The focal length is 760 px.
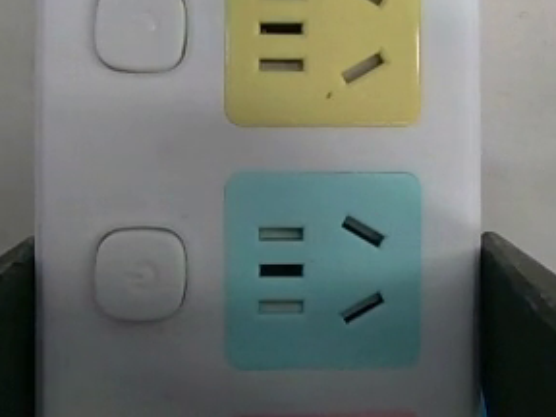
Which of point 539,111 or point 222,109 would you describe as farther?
point 539,111

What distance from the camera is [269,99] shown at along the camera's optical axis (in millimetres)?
126

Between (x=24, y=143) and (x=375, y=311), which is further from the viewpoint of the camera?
(x=24, y=143)

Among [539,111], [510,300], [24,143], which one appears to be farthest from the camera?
[539,111]

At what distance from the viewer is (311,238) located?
0.127 m

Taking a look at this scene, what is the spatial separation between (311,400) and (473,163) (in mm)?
49

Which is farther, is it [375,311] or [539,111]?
[539,111]

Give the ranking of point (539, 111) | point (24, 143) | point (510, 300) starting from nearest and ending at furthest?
point (510, 300), point (24, 143), point (539, 111)

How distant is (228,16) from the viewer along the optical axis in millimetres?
125

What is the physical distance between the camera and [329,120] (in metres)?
0.126

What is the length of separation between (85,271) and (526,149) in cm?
16.8

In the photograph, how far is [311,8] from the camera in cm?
12.4

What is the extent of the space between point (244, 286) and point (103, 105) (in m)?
0.038

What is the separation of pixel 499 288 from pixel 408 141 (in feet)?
0.095

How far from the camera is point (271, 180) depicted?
126 mm

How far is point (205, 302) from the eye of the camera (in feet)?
0.422

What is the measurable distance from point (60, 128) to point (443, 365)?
0.076 metres

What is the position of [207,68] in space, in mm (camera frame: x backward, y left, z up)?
(-125, 12, 24)

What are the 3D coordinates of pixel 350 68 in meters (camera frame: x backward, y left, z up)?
(-0.125, -0.012, 0.024)

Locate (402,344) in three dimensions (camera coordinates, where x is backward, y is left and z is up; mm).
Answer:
(-130, -21, -23)

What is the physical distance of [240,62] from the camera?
0.411 feet

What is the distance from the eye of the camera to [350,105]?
0.125 m
